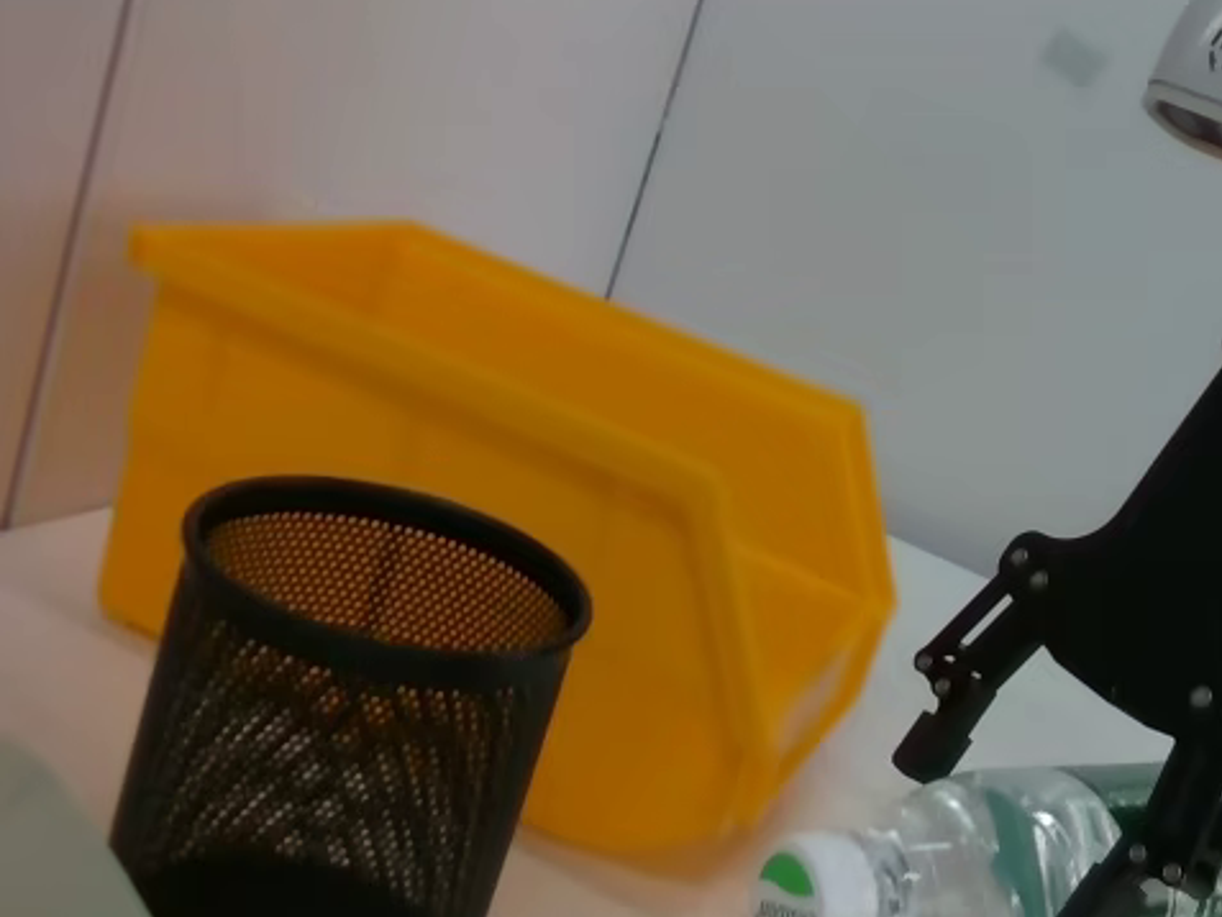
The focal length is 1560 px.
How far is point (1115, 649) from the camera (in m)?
0.395
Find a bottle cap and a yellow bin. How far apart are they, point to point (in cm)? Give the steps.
Bottle cap: pixel (815, 884), depth ≈ 37.8 cm
Yellow bin: pixel (698, 477), depth ≈ 38.9 cm
Offset across the image ≈ 10.2 cm
Depth offset = 38.9 - 37.8 = 1.1 cm
Distance = √(offset across the image² + depth offset²) = √(10.2² + 1.1²) = 10.3 cm
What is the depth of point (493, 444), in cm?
41.2
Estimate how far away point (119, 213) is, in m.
0.497
